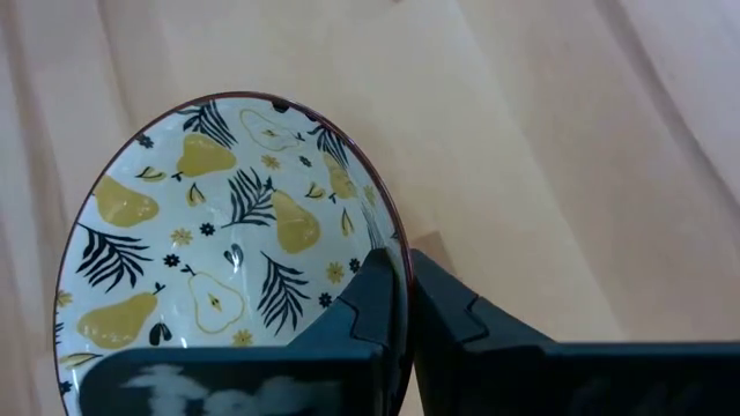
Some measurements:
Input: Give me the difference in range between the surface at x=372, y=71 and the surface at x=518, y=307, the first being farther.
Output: 2.4 cm
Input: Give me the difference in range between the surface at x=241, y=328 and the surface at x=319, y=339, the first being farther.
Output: 7.4 cm
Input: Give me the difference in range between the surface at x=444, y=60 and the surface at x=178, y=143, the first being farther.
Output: 2.7 cm
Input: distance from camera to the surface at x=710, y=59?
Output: 12.7 cm
